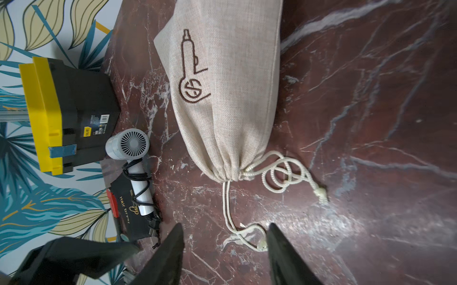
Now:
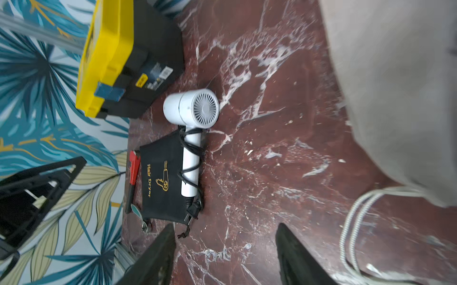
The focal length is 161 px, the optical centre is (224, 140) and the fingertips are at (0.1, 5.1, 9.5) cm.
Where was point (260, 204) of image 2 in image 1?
[188, 203]
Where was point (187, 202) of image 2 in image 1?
[148, 219]
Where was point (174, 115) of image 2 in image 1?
[113, 155]
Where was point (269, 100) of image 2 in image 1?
[171, 125]
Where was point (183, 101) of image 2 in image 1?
[113, 144]
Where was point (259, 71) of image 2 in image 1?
[160, 103]
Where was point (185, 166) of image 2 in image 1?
[135, 192]
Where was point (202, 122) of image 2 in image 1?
[135, 155]
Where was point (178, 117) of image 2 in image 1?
[116, 156]
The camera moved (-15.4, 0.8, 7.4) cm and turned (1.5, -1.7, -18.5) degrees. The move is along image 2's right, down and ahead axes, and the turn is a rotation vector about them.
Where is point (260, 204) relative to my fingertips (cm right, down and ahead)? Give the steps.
In image 1: (188, 203)
Lens distortion: small
Without the rotation = (188, 203) rotated by (-1.5, 1.7, 18.5) degrees = (174, 193)
Disparity in x = 174 - 260 = -86 px
Pixels from centre = 174 - 224 = -50 px
Depth = (focal length × move right - pixels from centre × move ahead) / disparity = (161 × (-15.4) - (-50) × 7.4) / (-86) = (-2479.4 - (-370)) / (-86) = -2109.4 / (-86) = 24.5 cm
Right of the camera ≈ 5.5 cm
Down from the camera ≈ 9.1 cm
From the fingertips = (right, down, depth) - fingertips = (5.5, 9.1, 24.5) - (0.1, 5.1, 9.5) = (5.4, 4.0, 15.0) cm
Would the fingertips close on that exact spot? no
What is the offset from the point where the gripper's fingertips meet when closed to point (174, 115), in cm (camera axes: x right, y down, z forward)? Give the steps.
In image 1: (113, 155)
Lens distortion: small
Without the rotation = (113, 155) rotated by (-1.5, 1.7, 18.5) degrees = (120, 124)
Disparity in x = 120 - 174 = -54 px
Pixels from centre = 120 - 224 = -104 px
Depth = (focal length × move right - pixels from centre × move ahead) / disparity = (161 × (-15.4) - (-104) × 7.4) / (-54) = (-2479.4 - (-769.6)) / (-54) = -1709.8 / (-54) = 31.7 cm
Right of the camera ≈ -9.9 cm
Down from the camera ≈ -4.6 cm
From the fingertips = (right, down, depth) - fingertips = (-9.9, -4.6, 31.7) - (0.1, 5.1, 9.5) = (-10.0, -9.7, 22.2) cm
Would the fingertips close on that exact spot? no
